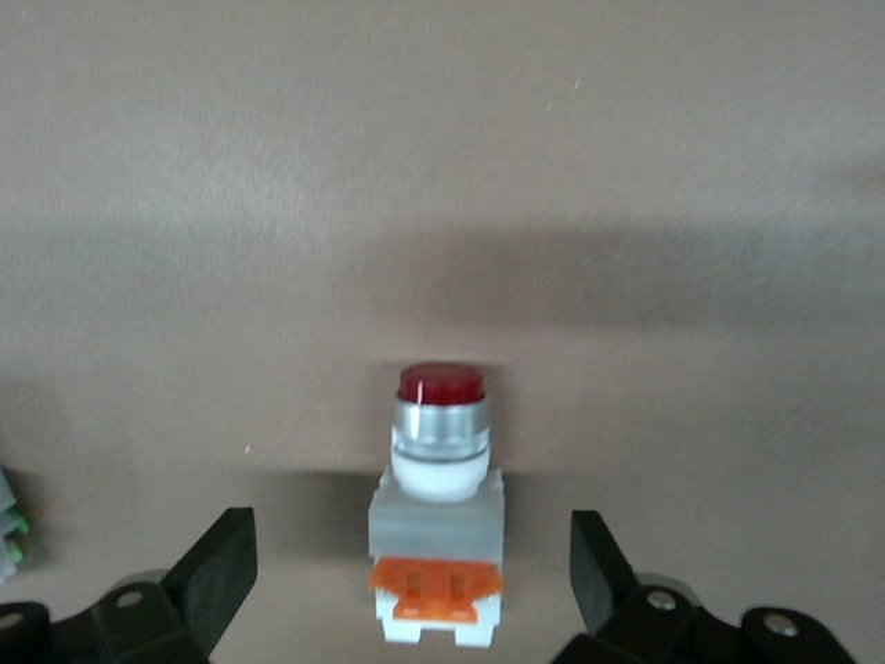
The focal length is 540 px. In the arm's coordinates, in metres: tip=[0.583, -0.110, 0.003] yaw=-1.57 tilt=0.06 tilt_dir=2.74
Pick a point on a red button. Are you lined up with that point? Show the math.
Red button: pixel (439, 520)
Going straight down, the gripper lands at: (413, 540)
Error right in the picture ≈ 0.009 m
Error up in the picture ≈ 0.015 m
Picture right, in the arm's axes = (cos(yaw), sin(yaw)) = (cos(-1.57), sin(-1.57)) = (0.001, -1.000)
Picture up, in the arm's axes = (-sin(yaw), cos(yaw)) = (1.000, 0.001)
Move = error right × picture right + error up × picture up = 0.009 × (0.001, -1.000) + 0.015 × (1.000, 0.001) = (0.015, -0.009) m
Goal = tip + move = (0.583, -0.110) + (0.015, -0.009) = (0.598, -0.119) m
Length of the move = √(0.015² + (-0.009)²) = 0.017 m
Lined up (within 0.02 m)? 0.017 < 0.02, so yes
